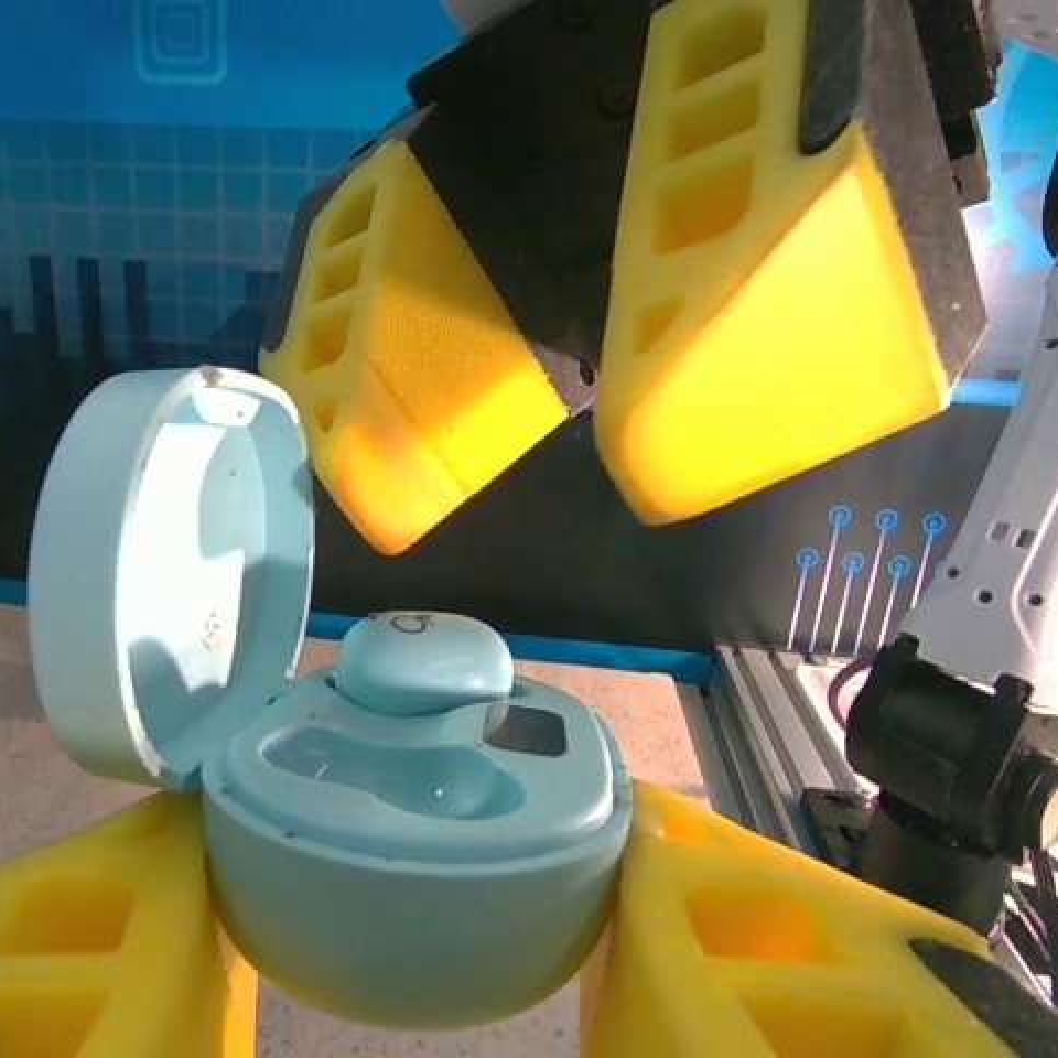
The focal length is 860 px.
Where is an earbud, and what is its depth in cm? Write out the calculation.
Location: (406, 662)
Opposite edges: (338, 664), (512, 664)
Span in the image = 512 - 338 = 174 px
Real span ≈ 1.9 cm
Distance = focal length · real span / span in the image = 860 · 1.9 / 174 = 9.4 cm
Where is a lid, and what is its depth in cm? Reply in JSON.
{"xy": [175, 516], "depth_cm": 9.2}
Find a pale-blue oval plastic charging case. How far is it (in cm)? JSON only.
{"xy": [415, 869], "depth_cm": 6.8}
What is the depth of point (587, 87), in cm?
13.7
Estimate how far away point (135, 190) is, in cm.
70.5
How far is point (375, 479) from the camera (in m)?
0.12
